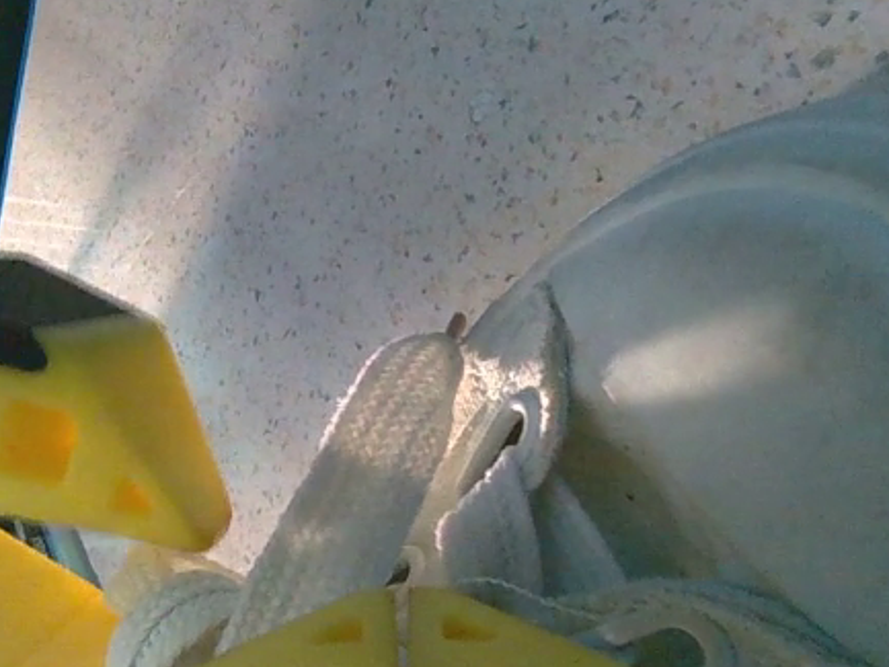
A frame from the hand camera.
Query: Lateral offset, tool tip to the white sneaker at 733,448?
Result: Looks like 4 centimeters right.
